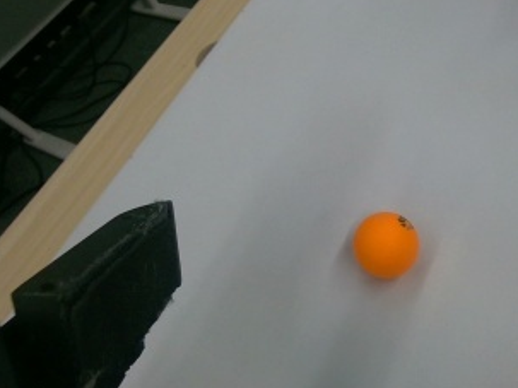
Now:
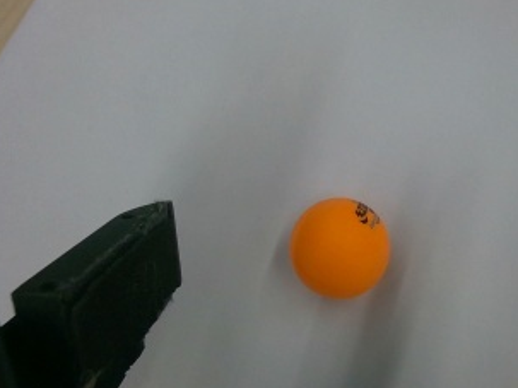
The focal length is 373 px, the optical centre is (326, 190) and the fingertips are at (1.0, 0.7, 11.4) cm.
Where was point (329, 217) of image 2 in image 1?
[377, 225]
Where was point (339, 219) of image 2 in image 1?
[385, 223]
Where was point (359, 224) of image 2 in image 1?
[399, 228]
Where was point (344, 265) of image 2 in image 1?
[387, 253]
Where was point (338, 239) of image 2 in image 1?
[382, 239]
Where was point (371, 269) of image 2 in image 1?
[406, 259]
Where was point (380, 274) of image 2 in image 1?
[412, 263]
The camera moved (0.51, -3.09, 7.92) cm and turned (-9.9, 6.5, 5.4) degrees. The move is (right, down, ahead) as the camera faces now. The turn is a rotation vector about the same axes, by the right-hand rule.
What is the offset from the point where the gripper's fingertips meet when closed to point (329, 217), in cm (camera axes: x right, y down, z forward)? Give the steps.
In image 1: (377, 225)
Lens distortion: small
Corrected for the turn = (377, 225) rotated by (9.9, -6.5, -5.4) degrees = (334, 157)
Parallax in y = 157 - 217 = -60 px
Pixels from centre = 157 - 190 = -33 px
Depth = (focal length · move down - pixels from centre · move ahead) / parallax = (373 · (-3.09) - (-33) · 7.92) / (-60) = (-1152.57 - (-261.36)) / (-60) = -891.21 / (-60) = 14.9 cm
Right of the camera = (x - centre x) · depth / focal length = (329 - 326) · 14.9 / 373 = 0.1 cm
Down from the camera = (y - centre y) · depth / focal length = (217 - 190) · 14.9 / 373 = 1.1 cm
Offset = (right, down, depth) - fingertips = (0.1, 1.1, 14.9) - (1.0, 0.7, 11.4) = (-0.9, 0.4, 3.5) cm
Between the fingers? no
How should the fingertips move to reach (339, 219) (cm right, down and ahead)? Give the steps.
In image 1: (385, 223)
Lens distortion: small
Corrected for the turn = (385, 223) rotated by (9.9, -6.5, -5.4) degrees = (342, 155)
Parallax in y = 155 - 219 = -64 px
Pixels from centre = 155 - 190 = -35 px
Depth = (focal length · move down - pixels from centre · move ahead) / parallax = (373 · (-3.09) - (-35) · 7.92) / (-64) = (-1152.57 - (-277.2)) / (-64) = -875.37 / (-64) = 13.7 cm
Right of the camera = (x - centre x) · depth / focal length = (339 - 326) · 13.7 / 373 = 0.5 cm
Down from the camera = (y - centre y) · depth / focal length = (219 - 190) · 13.7 / 373 = 1.1 cm
Offset = (right, down, depth) - fingertips = (0.5, 1.1, 13.7) - (1.0, 0.7, 11.4) = (-0.5, 0.4, 2.3) cm
Between the fingers? no
